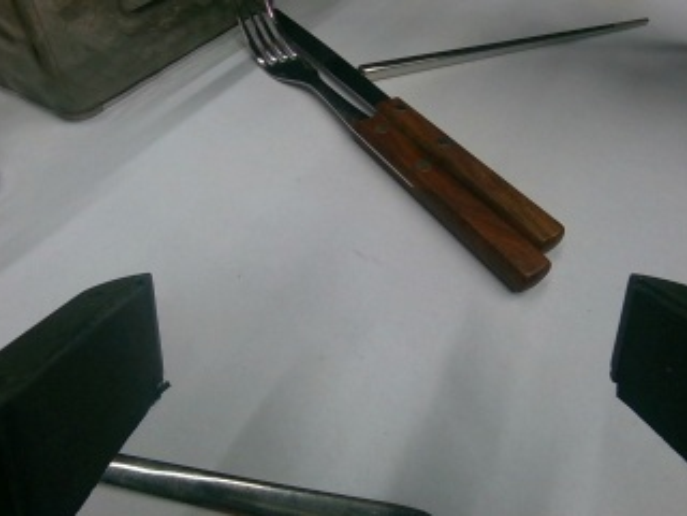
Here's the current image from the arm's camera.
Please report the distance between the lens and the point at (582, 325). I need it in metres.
around 0.159 metres

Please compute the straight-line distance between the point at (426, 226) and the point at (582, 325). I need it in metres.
around 0.065 metres

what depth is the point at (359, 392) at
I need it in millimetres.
around 134 millimetres

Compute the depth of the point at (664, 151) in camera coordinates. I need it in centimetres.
around 23.1 centimetres

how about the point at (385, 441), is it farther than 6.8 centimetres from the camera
yes

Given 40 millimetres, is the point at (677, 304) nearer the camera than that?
no

